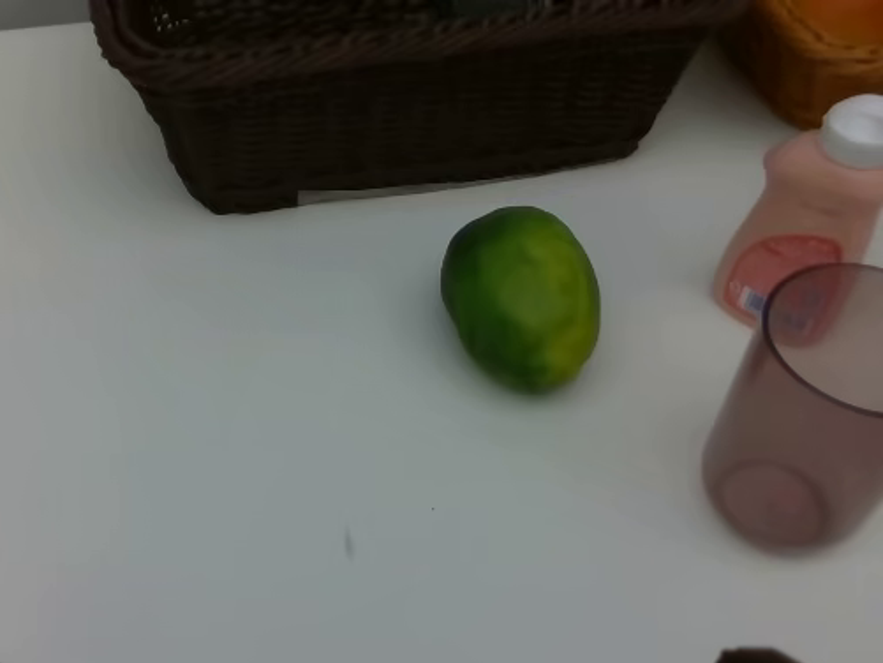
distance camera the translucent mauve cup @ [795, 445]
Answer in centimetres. 37.4 cm, roughly.
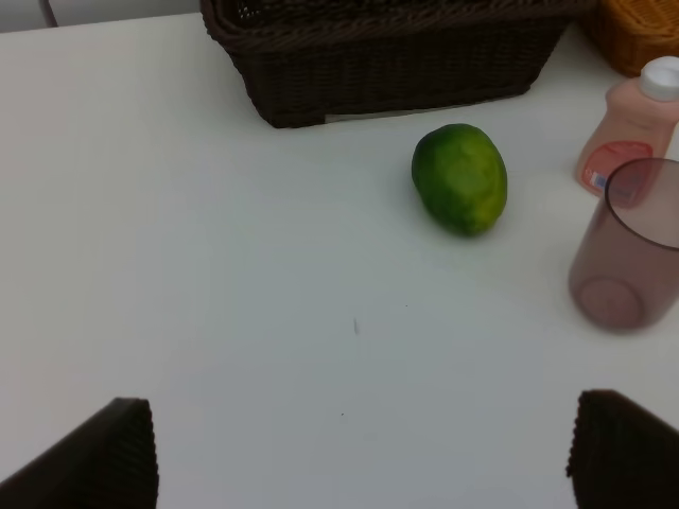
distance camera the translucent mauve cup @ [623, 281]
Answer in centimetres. 38.4 cm, roughly.
